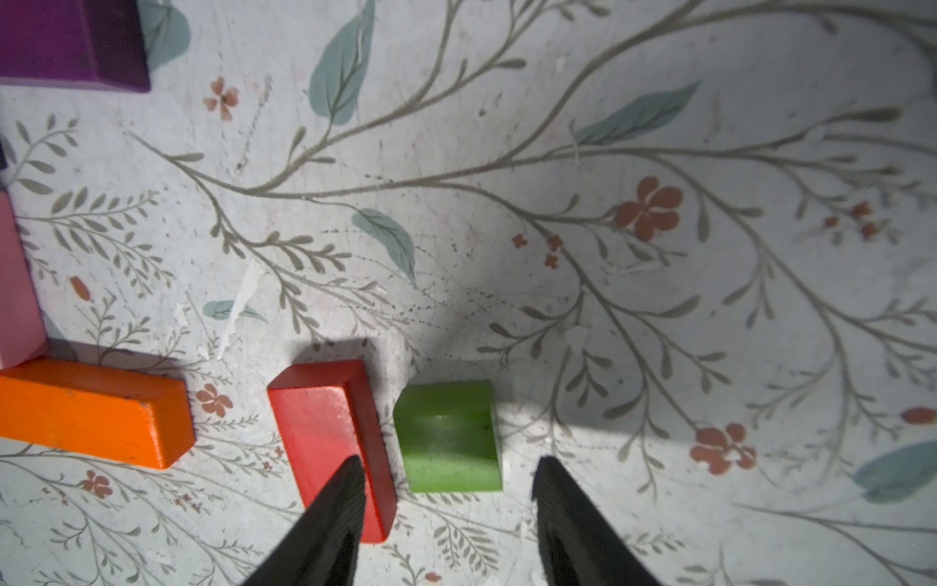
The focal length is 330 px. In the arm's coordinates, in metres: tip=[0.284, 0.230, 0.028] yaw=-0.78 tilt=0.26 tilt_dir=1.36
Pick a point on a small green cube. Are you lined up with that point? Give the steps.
Small green cube: at (444, 422)
Spot straight below the gripper: (458, 461)
Gap right in the image ≈ -0.004 m
Gap up in the image ≈ 0.013 m
Image right, in the arm's axes = (cos(yaw), sin(yaw)) = (cos(-0.78), sin(-0.78)) = (0.711, -0.703)
Image up, in the arm's axes = (-sin(yaw), cos(yaw)) = (0.703, 0.711)
Move = gap right * image right + gap up * image up = -0.004 * (0.711, -0.703) + 0.013 * (0.703, 0.711) = (0.006, 0.012) m
Goal = tip + move = (0.284, 0.230) + (0.006, 0.012) = (0.290, 0.242) m
Length of the move = sqrt(0.006^2 + 0.012^2) = 0.013 m
Lined up (within 0.02 m)? 0.013 < 0.02, so yes
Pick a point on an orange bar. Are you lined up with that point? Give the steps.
Orange bar: at (112, 413)
Spot straight below the gripper: (458, 461)
Gap right in the image ≈ -0.127 m
Gap up in the image ≈ 0.001 m
Image right, in the arm's axes = (cos(yaw), sin(yaw)) = (cos(-0.78), sin(-0.78)) = (0.711, -0.703)
Image up, in the arm's axes = (-sin(yaw), cos(yaw)) = (0.703, 0.711)
Move = gap right * image right + gap up * image up = -0.127 * (0.711, -0.703) + 0.001 * (0.703, 0.711) = (-0.090, 0.090) m
Goal = tip + move = (0.284, 0.230) + (-0.090, 0.090) = (0.194, 0.320) m
Length of the move = sqrt((-0.090)^2 + 0.090^2) = 0.127 m
Lined up (within 0.02 m)? 0.127 >= 0.02, so no
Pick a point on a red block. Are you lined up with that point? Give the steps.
Red block: at (320, 395)
Spot straight below the gripper: (458, 461)
Gap right in the image ≈ -0.044 m
Gap up in the image ≈ 0.016 m
Image right, in the arm's axes = (cos(yaw), sin(yaw)) = (cos(-0.78), sin(-0.78)) = (0.711, -0.703)
Image up, in the arm's axes = (-sin(yaw), cos(yaw)) = (0.703, 0.711)
Move = gap right * image right + gap up * image up = -0.044 * (0.711, -0.703) + 0.016 * (0.703, 0.711) = (-0.020, 0.042) m
Goal = tip + move = (0.284, 0.230) + (-0.020, 0.042) = (0.264, 0.272) m
Length of the move = sqrt((-0.020)^2 + 0.042^2) = 0.047 m
Lined up (within 0.02 m)? 0.047 >= 0.02, so no
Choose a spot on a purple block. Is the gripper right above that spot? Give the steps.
Purple block: at (70, 43)
Spot straight below the gripper: (458, 461)
Gap right in the image ≈ -0.101 m
Gap up in the image ≈ 0.108 m
Image right, in the arm's axes = (cos(yaw), sin(yaw)) = (cos(-0.78), sin(-0.78)) = (0.711, -0.703)
Image up, in the arm's axes = (-sin(yaw), cos(yaw)) = (0.703, 0.711)
Move = gap right * image right + gap up * image up = -0.101 * (0.711, -0.703) + 0.108 * (0.703, 0.711) = (0.004, 0.148) m
Goal = tip + move = (0.284, 0.230) + (0.004, 0.148) = (0.288, 0.378) m
Length of the move = sqrt(0.004^2 + 0.148^2) = 0.148 m
Lined up (within 0.02 m)? 0.148 >= 0.02, so no
